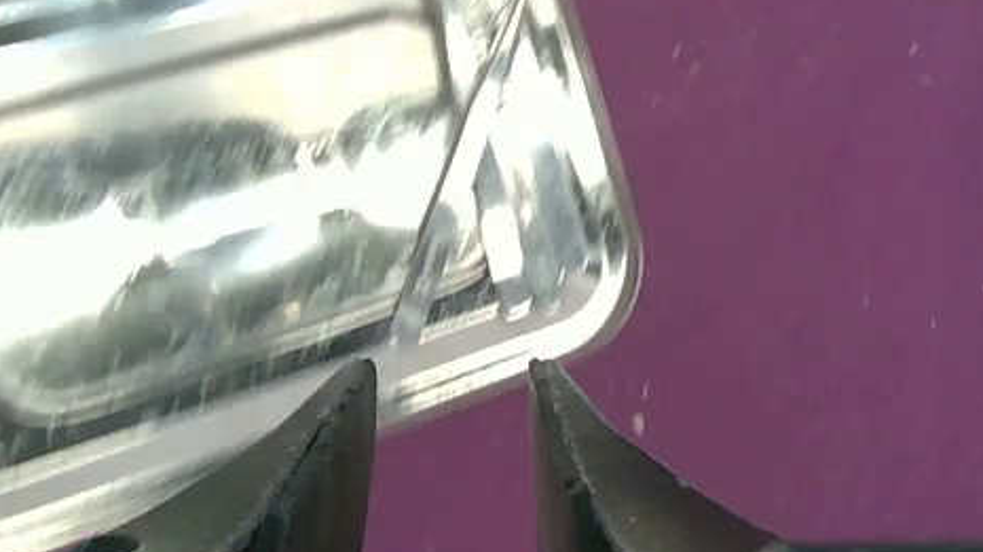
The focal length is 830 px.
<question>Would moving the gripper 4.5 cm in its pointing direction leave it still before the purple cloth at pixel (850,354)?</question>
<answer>Yes.</answer>
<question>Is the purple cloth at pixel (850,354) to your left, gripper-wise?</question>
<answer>No.</answer>
